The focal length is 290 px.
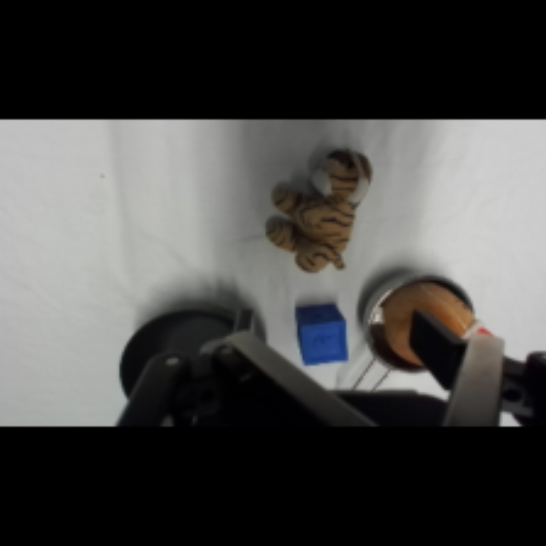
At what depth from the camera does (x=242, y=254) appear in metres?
0.37

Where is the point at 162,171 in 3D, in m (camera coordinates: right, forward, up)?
(-0.129, 0.339, 0.121)

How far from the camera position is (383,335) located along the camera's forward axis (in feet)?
1.30

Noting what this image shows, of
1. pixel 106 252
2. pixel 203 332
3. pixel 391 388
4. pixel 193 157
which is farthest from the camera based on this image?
pixel 391 388

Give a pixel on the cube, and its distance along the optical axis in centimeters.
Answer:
[320,332], 35.9 centimeters

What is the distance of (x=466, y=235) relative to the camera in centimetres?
38.4

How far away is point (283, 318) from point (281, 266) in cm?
7.3

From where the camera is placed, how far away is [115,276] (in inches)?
14.69

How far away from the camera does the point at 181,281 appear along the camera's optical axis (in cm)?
38.0

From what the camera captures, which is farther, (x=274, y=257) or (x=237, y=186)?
(x=274, y=257)

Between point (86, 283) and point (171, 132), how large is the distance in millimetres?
215

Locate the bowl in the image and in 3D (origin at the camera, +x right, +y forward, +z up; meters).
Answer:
(176, 342), at (-0.133, 0.404, -0.090)

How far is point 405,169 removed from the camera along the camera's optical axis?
354 millimetres

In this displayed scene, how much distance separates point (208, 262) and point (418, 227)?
0.889 ft

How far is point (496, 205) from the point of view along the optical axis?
1.228 ft

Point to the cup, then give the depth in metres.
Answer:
(398, 318), 0.357 metres

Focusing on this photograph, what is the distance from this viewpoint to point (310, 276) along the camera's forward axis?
38.8 cm

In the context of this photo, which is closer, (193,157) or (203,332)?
(193,157)

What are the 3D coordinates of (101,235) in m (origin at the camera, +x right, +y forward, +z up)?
(-0.209, 0.357, 0.050)

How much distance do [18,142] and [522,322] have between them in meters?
0.68
